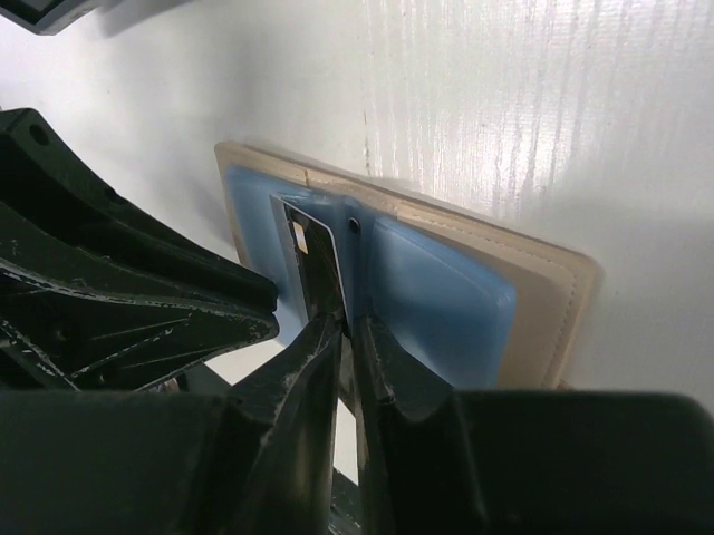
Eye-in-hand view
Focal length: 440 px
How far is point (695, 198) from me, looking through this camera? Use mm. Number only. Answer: 89
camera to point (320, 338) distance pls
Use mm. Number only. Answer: 109
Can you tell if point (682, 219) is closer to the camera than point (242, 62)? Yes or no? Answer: yes
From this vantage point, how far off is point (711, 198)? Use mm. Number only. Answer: 87
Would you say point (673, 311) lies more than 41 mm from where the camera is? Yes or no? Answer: yes
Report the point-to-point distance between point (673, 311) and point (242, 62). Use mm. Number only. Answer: 165
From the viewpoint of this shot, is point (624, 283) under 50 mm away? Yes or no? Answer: no
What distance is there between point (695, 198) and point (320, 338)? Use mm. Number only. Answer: 87
